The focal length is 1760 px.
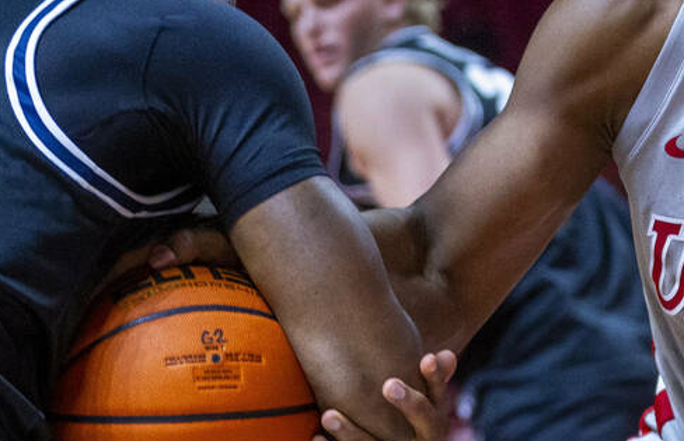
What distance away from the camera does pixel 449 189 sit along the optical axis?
2.92 m

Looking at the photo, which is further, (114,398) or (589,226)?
(589,226)

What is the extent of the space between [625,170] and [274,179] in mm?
908

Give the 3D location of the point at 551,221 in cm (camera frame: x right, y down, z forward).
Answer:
(36, 0, 300)

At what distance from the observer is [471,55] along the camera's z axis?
13.7 feet

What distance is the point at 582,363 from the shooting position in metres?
3.96

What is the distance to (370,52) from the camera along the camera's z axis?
4360 millimetres

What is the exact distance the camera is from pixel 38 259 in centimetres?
211

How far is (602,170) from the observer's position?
3.07 m

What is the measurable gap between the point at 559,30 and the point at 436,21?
174 cm

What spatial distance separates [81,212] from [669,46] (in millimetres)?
1120

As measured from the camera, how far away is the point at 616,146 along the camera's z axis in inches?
116

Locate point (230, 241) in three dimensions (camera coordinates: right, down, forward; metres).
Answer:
(-0.14, 0.03, 2.28)

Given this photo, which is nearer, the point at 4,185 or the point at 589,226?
the point at 4,185

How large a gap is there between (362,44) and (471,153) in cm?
156

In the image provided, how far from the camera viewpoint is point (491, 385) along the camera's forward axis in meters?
4.03

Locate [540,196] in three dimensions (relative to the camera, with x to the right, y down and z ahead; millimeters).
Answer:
(332, -40, 2938)

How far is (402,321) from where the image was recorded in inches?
89.1

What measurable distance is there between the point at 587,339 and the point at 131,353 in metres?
1.97

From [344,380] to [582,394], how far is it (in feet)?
5.95
